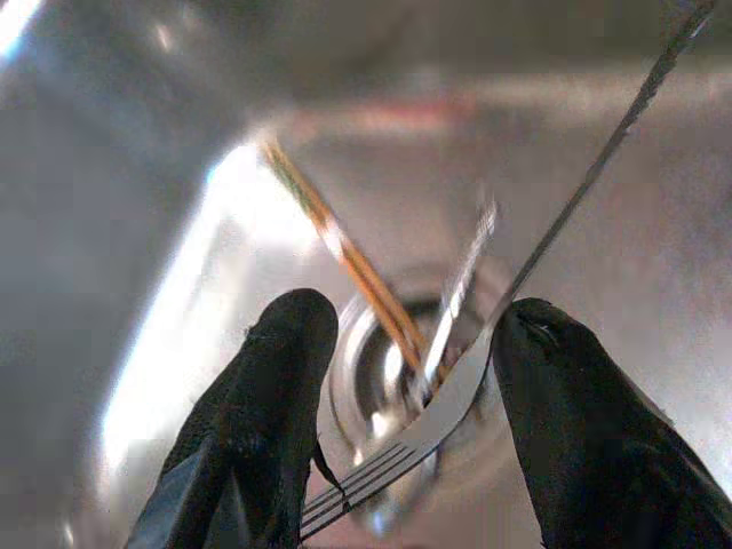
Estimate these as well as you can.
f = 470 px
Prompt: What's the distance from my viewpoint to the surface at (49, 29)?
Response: 23.0 centimetres

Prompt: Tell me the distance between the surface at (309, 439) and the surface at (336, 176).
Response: 23.3 centimetres

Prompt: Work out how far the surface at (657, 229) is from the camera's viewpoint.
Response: 21.1 centimetres

